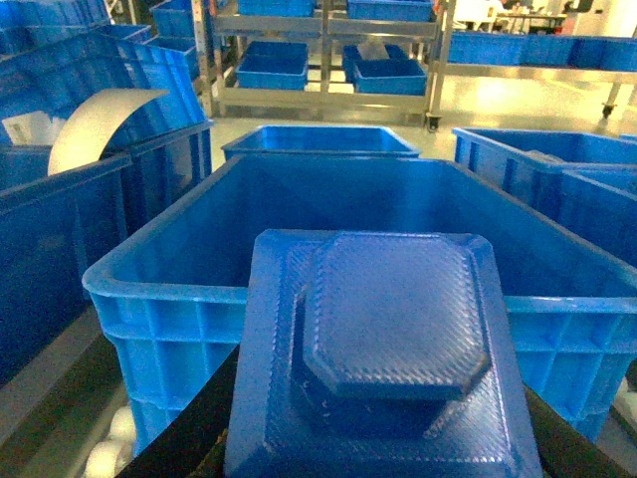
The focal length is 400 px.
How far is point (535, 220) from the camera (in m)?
0.340
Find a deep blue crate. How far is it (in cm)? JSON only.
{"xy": [339, 291], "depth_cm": 6.4}
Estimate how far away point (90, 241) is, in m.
0.479
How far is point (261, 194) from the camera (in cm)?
60.3
